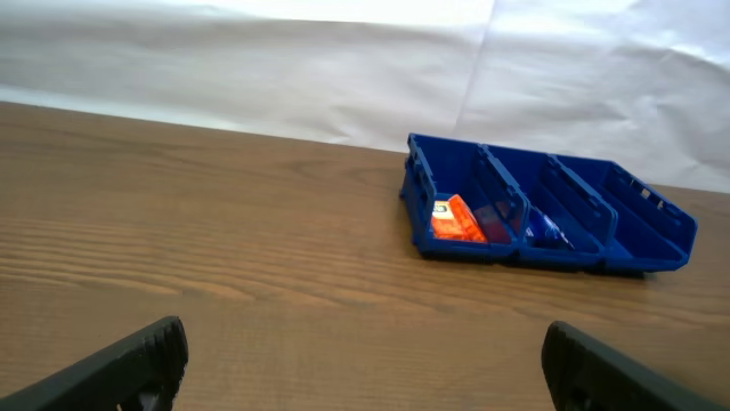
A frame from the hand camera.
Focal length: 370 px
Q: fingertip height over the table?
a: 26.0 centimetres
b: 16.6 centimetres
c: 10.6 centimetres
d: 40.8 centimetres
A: b
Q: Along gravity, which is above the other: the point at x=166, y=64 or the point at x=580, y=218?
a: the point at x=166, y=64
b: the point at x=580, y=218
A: a
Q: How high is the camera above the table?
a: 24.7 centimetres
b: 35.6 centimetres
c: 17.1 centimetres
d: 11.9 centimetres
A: a
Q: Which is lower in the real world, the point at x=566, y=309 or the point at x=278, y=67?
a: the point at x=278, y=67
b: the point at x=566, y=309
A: b
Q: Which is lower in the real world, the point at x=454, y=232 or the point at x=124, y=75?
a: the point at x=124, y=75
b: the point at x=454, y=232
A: b
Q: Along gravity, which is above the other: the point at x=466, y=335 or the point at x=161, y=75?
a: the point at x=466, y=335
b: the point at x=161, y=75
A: b
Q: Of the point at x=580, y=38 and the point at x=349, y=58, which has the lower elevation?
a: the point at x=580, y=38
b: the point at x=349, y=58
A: b
